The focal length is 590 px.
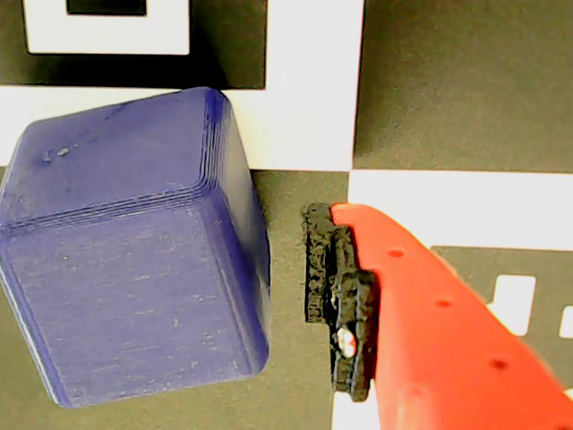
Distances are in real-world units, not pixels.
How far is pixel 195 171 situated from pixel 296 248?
31mm

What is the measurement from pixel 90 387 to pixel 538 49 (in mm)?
74

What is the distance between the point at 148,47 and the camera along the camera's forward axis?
0.077 metres

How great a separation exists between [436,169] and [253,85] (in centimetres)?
2.9

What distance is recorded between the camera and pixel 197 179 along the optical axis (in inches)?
2.47

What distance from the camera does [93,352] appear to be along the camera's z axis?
69 millimetres

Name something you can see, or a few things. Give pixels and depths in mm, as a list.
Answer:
- blue cube (133, 279): 65 mm

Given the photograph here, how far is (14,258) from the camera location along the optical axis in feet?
0.206

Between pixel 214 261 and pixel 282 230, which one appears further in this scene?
pixel 282 230

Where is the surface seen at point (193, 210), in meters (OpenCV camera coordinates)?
(-0.012, 0.000, 0.062)

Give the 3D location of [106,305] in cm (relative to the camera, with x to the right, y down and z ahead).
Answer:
(-2.3, 1.1, 6.6)

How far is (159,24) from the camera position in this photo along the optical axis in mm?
76

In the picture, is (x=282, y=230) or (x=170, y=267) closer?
(x=170, y=267)

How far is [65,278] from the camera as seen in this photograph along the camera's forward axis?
0.211ft

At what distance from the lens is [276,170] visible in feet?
0.280

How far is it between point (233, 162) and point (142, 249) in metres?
0.017

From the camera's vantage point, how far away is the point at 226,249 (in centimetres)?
6.5
